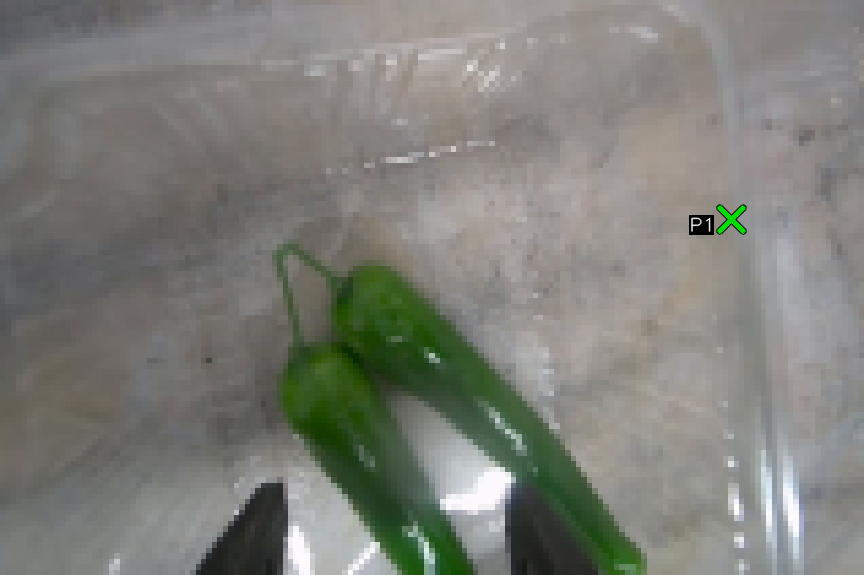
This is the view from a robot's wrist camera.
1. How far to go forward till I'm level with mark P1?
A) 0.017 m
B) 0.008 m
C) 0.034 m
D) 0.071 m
D)
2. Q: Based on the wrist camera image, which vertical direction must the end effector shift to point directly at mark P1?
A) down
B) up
B)
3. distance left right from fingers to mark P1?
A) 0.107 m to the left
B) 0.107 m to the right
B)
